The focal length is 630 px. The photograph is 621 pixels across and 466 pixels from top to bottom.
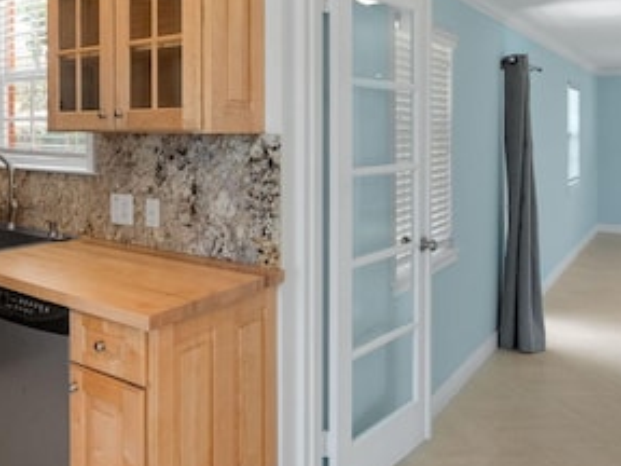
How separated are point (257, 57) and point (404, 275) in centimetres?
127

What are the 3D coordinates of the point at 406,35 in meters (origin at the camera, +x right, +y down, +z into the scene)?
(0.41, -0.88, 2.81)

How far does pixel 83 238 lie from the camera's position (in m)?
2.70

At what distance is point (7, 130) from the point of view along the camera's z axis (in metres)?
3.08

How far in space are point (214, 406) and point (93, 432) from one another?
0.37 m

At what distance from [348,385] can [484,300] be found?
2306 mm

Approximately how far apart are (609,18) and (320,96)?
14.1 ft

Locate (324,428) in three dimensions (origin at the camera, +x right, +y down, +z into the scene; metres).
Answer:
(0.03, 0.71, 2.51)

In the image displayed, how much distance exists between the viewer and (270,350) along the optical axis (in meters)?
2.24

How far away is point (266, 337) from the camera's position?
221 centimetres

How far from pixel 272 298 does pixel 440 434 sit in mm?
1613

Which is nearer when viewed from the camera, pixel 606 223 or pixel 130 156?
pixel 130 156

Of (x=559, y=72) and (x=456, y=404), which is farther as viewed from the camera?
(x=559, y=72)

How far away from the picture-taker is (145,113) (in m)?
2.02

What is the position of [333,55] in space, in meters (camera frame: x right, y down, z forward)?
(0.07, -0.65, 2.26)

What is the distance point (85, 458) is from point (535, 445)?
2332 millimetres

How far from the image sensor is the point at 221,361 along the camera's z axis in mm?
1976

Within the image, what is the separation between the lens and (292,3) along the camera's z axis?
2.11 m

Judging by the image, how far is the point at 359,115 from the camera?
2551 millimetres

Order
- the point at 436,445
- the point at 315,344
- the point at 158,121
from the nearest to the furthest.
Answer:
the point at 158,121 → the point at 315,344 → the point at 436,445

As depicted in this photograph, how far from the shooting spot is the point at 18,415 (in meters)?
2.02

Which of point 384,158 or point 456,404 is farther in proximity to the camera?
point 456,404

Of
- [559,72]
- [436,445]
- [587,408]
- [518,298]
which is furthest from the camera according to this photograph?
[559,72]
